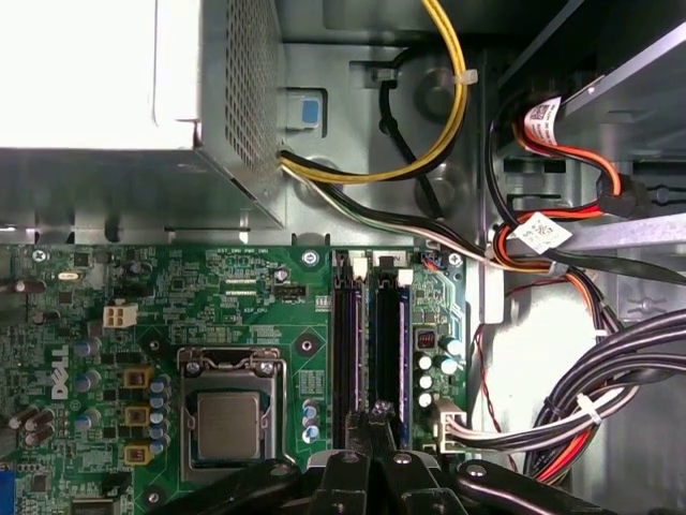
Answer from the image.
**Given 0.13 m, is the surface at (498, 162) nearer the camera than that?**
Nope.

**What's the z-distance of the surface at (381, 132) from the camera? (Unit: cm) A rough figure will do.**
Roughly 23 cm from the viewpoint.

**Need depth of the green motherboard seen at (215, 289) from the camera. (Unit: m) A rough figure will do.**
It's 0.21 m away.

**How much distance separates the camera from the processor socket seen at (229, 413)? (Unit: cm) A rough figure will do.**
That's 20 cm.

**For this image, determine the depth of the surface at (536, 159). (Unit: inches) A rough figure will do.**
That's 9 in.

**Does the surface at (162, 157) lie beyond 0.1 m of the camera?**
Nope.

